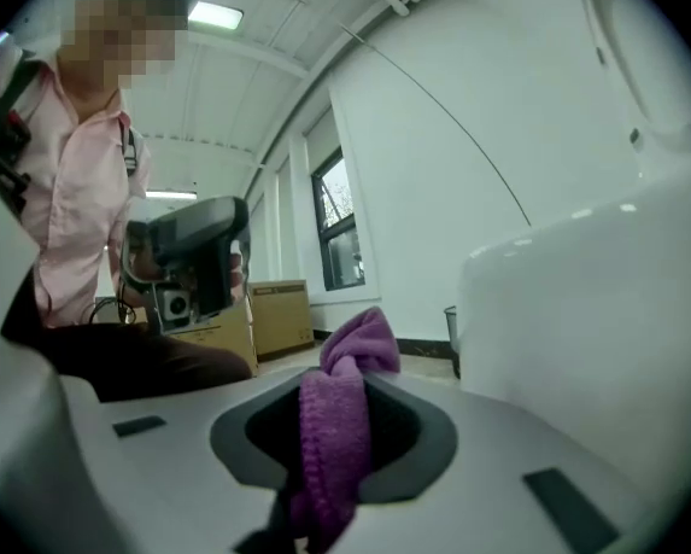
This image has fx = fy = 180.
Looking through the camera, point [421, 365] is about 0.78 m away.
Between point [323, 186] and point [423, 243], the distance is 1.54 m.
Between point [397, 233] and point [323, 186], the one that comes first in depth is point [397, 233].
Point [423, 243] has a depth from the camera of 0.90 m.
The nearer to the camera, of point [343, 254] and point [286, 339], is point [286, 339].
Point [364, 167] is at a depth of 1.16 m.
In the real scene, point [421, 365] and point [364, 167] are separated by 1.26 m, point to point.
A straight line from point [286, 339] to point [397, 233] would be 1.05 m long.
